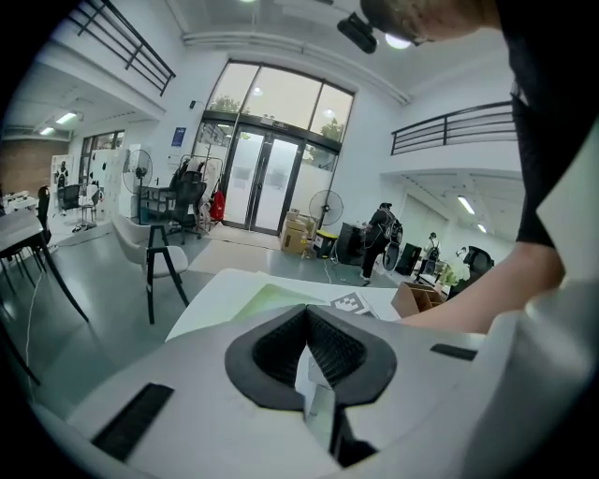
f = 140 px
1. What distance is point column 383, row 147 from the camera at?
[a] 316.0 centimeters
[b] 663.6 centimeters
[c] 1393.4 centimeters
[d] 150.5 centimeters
[a] 316.0 centimeters
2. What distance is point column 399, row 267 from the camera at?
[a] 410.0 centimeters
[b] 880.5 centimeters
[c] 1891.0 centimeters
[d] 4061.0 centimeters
[a] 410.0 centimeters
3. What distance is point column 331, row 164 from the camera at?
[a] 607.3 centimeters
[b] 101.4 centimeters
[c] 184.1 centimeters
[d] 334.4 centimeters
[d] 334.4 centimeters
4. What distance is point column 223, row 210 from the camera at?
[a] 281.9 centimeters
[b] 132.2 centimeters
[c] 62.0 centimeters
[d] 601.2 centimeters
[a] 281.9 centimeters
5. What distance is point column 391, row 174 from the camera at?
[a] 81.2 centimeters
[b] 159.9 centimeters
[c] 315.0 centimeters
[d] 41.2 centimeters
[c] 315.0 centimeters
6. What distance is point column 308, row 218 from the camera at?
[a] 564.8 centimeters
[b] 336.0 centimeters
[b] 336.0 centimeters
